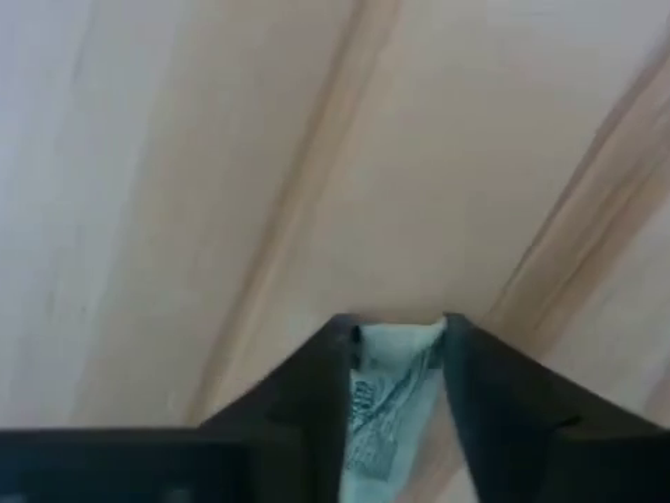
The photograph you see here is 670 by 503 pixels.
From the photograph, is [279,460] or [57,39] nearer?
[279,460]

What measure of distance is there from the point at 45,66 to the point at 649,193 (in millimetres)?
120

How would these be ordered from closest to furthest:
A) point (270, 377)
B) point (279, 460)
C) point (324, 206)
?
point (279, 460) < point (270, 377) < point (324, 206)

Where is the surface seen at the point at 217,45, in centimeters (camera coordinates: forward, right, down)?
(8.5, -2.2, -3.8)

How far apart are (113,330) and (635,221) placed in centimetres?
11.8

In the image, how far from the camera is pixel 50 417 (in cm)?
12.3

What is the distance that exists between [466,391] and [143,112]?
0.083m

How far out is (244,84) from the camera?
8.7 cm

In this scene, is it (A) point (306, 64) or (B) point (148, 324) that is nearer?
(A) point (306, 64)

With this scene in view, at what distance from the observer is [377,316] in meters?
0.101

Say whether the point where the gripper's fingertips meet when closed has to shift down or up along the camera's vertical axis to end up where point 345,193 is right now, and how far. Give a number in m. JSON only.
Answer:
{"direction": "up", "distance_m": 0.032}

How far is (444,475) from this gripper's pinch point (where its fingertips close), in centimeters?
4.0

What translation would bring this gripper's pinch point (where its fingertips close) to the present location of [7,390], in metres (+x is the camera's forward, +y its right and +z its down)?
(0.013, -0.102, 0.017)

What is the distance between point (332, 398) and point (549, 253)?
0.054 metres

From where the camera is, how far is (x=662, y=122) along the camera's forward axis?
0.080 metres

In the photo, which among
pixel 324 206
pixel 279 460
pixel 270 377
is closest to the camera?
pixel 279 460

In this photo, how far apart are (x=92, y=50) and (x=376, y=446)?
0.103 meters

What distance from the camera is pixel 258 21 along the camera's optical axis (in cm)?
8.2

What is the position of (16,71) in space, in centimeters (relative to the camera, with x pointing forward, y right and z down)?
(9.1, -6.2, -3.5)

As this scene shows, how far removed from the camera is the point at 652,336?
95 mm

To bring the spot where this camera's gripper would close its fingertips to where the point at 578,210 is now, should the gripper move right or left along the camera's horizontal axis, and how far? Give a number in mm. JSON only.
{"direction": "right", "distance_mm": 33}

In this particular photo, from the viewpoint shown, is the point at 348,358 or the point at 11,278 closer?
the point at 348,358

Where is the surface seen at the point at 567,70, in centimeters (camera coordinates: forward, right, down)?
(7.9, 4.2, -3.2)

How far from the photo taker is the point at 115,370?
0.378ft

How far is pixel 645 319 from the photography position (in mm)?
93

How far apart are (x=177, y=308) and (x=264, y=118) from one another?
0.048 meters

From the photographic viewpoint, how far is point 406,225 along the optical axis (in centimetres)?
9.3
